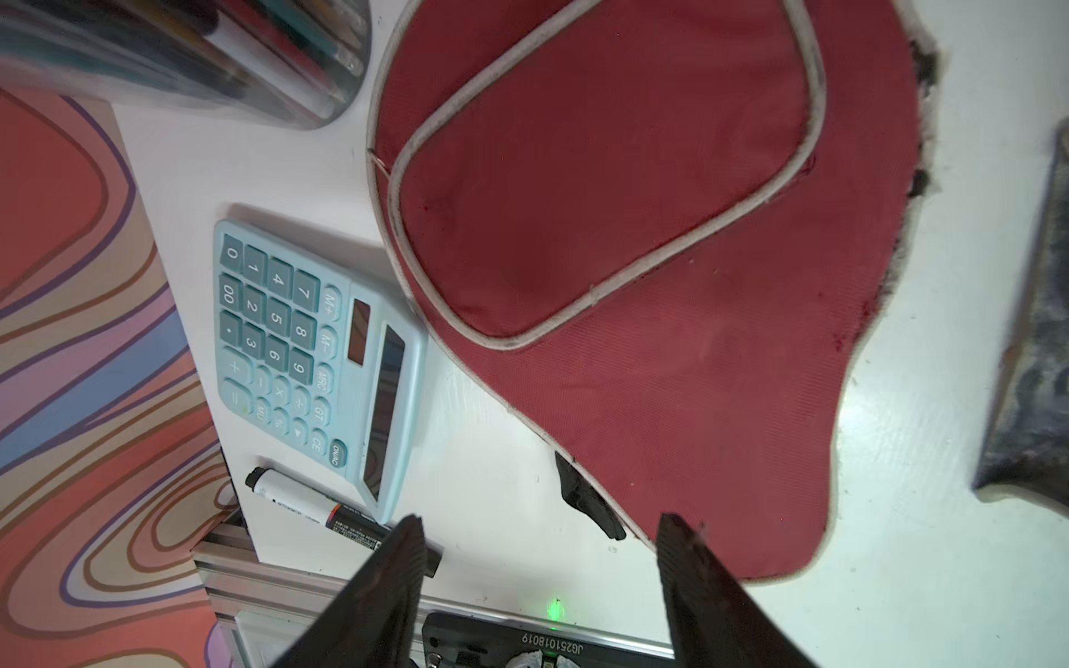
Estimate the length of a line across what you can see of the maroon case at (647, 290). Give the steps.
Physical span ≈ 21.9 cm
Edge pixels: (408, 290), (889, 290)
Apparent span = 889 - 408 = 481 px
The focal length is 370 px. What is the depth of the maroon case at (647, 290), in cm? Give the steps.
Depth = focal length · physical span / apparent span = 370 · 21.9 / 481 = 16.8 cm
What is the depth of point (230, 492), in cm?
33.9
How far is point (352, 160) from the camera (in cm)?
18.6
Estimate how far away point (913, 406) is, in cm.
16.8
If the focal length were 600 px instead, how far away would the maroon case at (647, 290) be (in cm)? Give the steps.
Depth = focal length · physical span / apparent span = 600 · 21.9 / 481 = 27.3 cm
